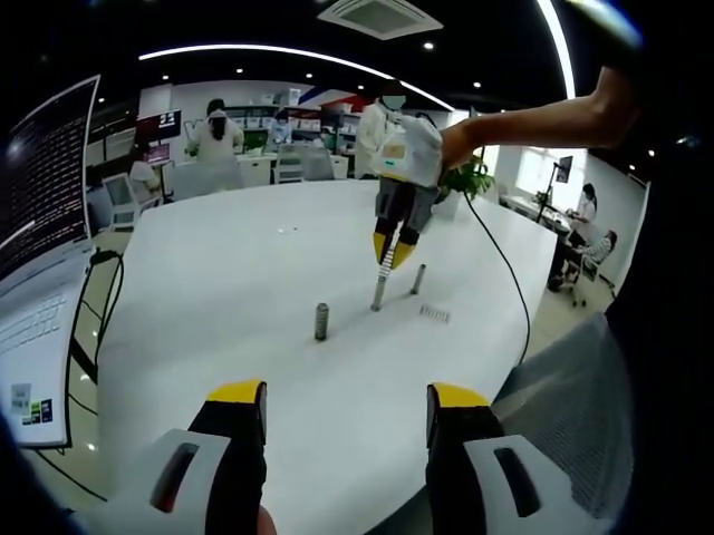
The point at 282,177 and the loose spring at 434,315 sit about two hundred ninety-three centimetres from each other.
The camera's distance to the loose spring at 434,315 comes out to thirty-eight centimetres.
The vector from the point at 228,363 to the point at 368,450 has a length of nineteen centimetres.
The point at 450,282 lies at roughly forty-eight centimetres from the camera.
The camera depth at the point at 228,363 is twenty-five centimetres.
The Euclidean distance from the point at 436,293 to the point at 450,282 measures seven centimetres.
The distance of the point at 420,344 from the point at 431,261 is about twenty-eight centimetres.
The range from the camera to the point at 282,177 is two hundred seventy-seven centimetres.
